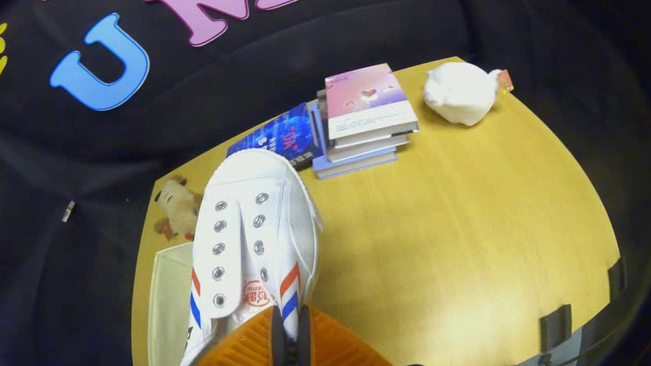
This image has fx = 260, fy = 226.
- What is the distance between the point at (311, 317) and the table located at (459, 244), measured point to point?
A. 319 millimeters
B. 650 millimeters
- A. 319 millimeters
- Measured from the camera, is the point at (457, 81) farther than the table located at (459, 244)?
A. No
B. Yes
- B. Yes
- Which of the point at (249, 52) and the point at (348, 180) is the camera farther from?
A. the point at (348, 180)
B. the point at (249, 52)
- B. the point at (249, 52)
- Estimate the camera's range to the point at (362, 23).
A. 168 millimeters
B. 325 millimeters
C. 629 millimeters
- C. 629 millimeters
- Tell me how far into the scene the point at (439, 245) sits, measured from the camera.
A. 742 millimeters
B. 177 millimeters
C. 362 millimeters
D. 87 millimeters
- C. 362 millimeters
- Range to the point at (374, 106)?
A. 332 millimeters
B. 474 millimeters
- B. 474 millimeters
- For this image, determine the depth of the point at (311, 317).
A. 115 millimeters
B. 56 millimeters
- A. 115 millimeters
